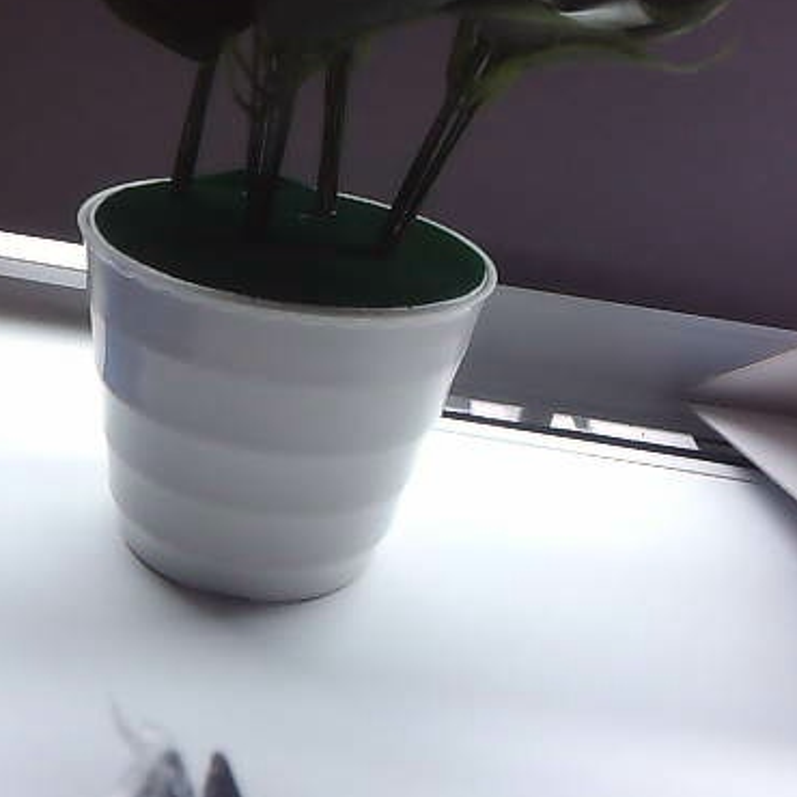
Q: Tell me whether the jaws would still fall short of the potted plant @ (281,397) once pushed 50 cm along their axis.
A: no
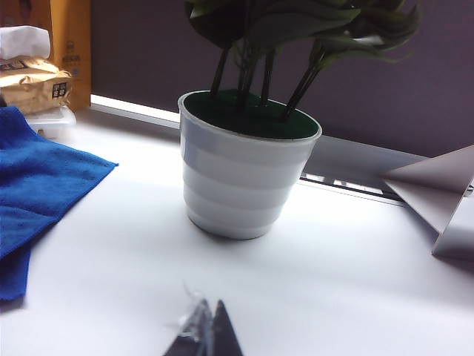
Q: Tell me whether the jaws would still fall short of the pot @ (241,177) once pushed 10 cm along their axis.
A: yes
